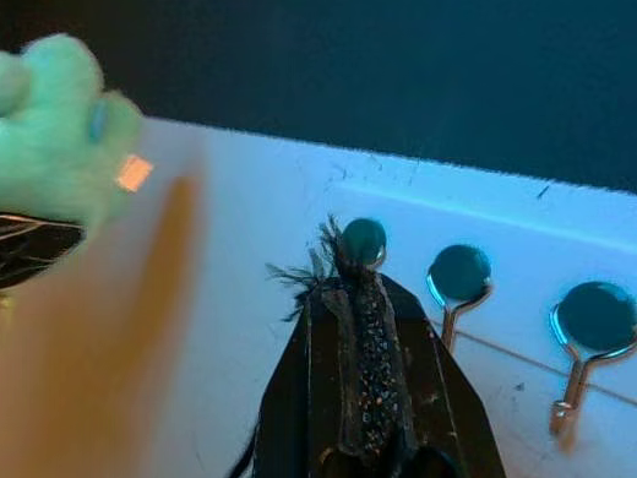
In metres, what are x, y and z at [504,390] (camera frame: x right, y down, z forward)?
(0.052, 0.043, 0.142)

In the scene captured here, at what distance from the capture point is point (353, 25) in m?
0.199

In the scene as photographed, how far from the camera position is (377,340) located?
0.273 ft

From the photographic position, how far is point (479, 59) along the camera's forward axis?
162mm

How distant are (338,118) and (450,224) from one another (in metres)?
0.066

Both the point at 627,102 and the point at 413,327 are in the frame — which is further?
the point at 627,102

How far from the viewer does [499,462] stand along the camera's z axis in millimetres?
68

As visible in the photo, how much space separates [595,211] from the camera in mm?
140

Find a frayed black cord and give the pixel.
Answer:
[335,248]

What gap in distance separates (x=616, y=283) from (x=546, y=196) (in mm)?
31

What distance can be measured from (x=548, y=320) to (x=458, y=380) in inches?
2.93

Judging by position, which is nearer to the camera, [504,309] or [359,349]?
[359,349]

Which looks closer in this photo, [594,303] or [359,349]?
[359,349]

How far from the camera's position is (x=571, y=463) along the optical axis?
0.129 metres

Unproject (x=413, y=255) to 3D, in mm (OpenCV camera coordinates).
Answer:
(31, 5, 166)

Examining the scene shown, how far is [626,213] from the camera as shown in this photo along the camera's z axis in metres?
0.135

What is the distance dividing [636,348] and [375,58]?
0.130 meters

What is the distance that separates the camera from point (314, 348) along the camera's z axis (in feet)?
0.270
